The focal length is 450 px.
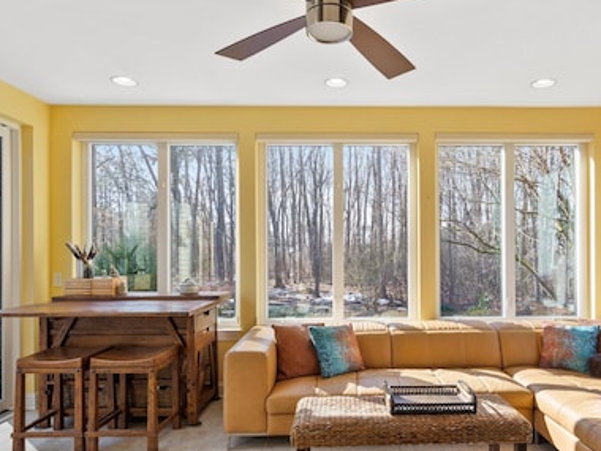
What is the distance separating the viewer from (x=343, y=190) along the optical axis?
13.5ft

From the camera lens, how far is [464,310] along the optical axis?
3.94 metres

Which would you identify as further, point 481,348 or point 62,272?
point 62,272

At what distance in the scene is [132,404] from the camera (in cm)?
357

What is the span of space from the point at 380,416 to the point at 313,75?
236cm

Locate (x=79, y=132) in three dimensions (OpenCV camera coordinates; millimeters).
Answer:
(-1891, -801, 4207)

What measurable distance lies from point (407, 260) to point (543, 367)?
1.42 metres

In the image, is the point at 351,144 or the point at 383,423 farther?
the point at 351,144

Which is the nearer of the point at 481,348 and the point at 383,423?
the point at 383,423

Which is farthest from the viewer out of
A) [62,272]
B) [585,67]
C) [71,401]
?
[62,272]

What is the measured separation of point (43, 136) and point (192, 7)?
237cm

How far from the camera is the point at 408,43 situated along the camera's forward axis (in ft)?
9.04

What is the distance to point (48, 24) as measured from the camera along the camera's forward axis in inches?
108

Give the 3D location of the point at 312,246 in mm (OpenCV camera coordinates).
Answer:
(132, 196, 4109)

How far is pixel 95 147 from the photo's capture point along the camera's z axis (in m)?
4.37

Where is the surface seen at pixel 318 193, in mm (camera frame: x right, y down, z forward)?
(191, -282, 4134)

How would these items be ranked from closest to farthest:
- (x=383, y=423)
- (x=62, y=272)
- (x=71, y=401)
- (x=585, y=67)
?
(x=383, y=423), (x=585, y=67), (x=71, y=401), (x=62, y=272)

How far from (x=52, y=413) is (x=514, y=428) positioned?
3.07 metres

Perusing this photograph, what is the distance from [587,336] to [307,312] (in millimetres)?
2311

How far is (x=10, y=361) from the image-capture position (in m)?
3.90

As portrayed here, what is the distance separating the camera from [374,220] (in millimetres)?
4071

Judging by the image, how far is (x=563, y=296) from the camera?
3.87 metres

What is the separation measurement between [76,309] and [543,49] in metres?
3.50
